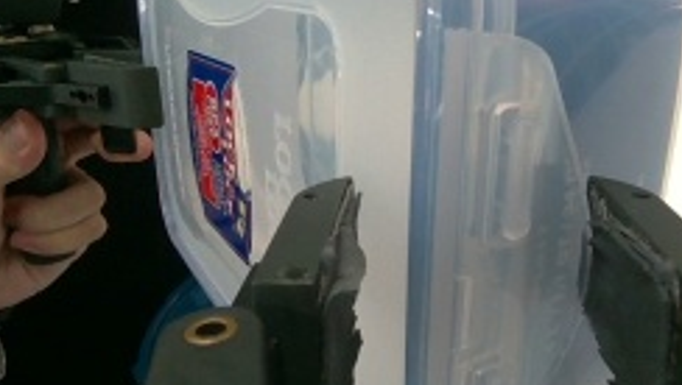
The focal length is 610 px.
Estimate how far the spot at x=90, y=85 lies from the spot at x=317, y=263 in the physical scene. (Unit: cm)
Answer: 19.4
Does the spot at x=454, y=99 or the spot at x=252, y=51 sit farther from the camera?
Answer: spot at x=252, y=51
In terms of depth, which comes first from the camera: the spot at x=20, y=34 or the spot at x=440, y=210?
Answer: spot at x=440, y=210
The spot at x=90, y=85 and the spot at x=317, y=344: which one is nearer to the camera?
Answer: spot at x=317, y=344
